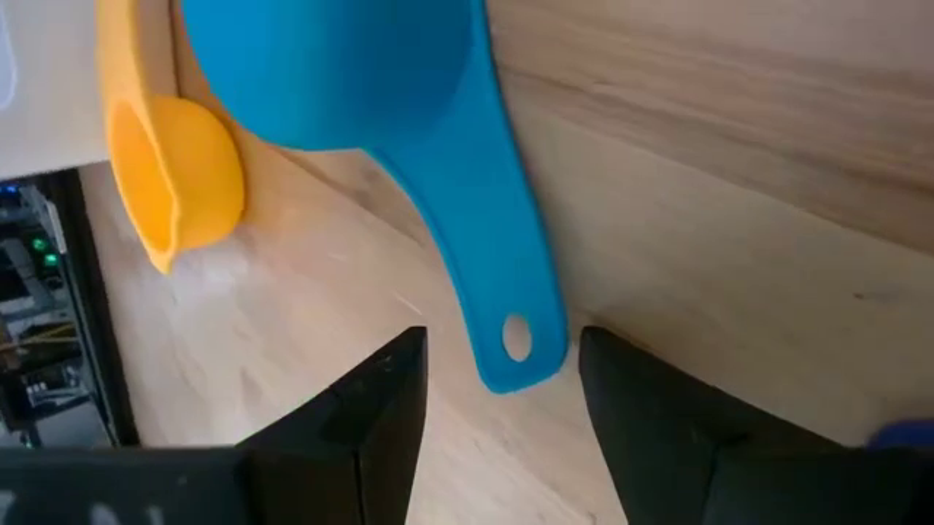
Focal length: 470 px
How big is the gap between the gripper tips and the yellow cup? 15.6 centimeters
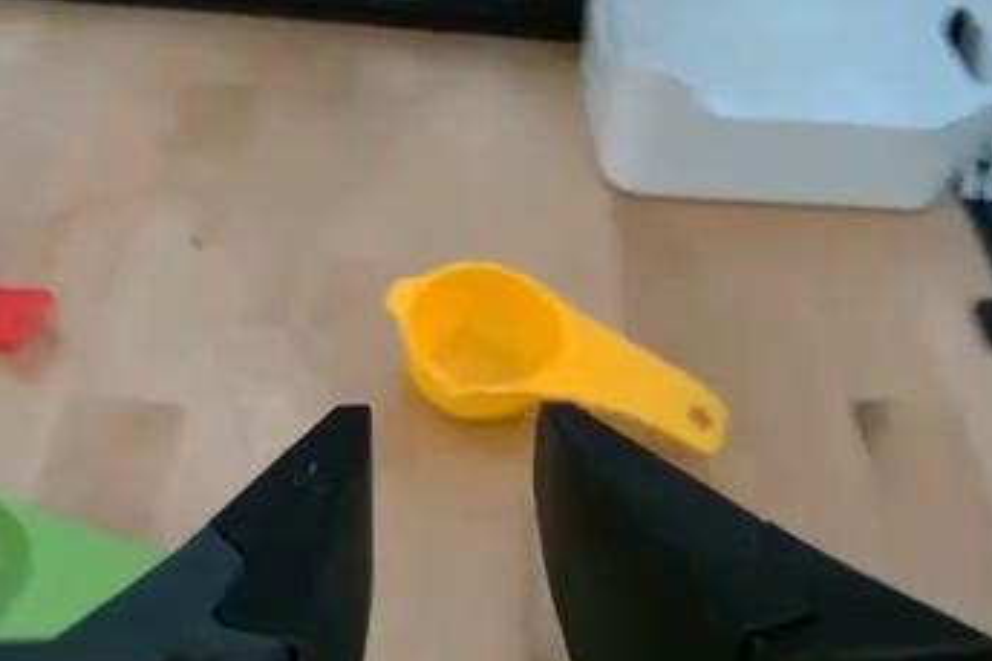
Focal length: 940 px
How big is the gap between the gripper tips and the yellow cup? 28.0 centimeters
